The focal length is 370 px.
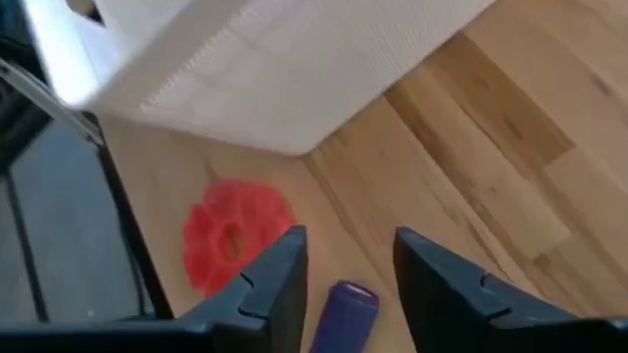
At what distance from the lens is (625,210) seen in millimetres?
250

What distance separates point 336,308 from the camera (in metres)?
0.30

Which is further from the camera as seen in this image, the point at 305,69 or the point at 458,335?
the point at 305,69

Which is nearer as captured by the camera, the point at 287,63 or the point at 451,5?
the point at 287,63

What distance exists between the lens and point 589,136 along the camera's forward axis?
0.27 m

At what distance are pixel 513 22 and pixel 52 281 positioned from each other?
209.8 cm

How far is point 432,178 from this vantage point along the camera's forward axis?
12.18 inches

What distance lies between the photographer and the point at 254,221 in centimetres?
35.9

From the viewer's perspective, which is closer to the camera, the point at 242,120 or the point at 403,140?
the point at 242,120

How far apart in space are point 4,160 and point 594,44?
763 mm

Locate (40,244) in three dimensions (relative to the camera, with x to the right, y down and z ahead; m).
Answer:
(-1.332, 0.330, 1.817)

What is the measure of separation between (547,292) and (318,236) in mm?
185

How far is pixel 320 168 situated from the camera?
35.5 centimetres

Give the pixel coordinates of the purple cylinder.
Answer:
(338, 320)

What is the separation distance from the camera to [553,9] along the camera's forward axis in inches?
11.37

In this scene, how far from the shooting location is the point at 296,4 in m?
0.18

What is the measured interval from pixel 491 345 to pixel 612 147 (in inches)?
10.98

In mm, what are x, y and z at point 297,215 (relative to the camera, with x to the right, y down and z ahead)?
(-15, 37, 358)
